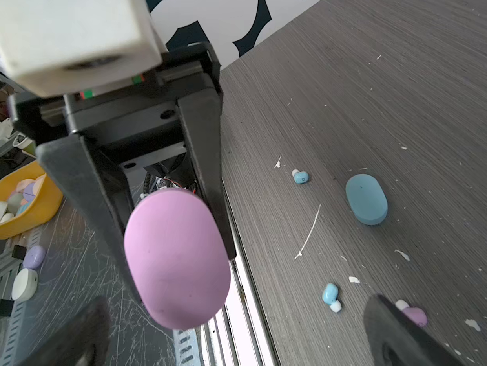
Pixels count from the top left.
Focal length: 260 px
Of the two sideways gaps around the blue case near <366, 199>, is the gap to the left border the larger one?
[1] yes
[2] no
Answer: 1
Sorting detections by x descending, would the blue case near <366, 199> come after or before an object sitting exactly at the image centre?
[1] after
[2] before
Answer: 2
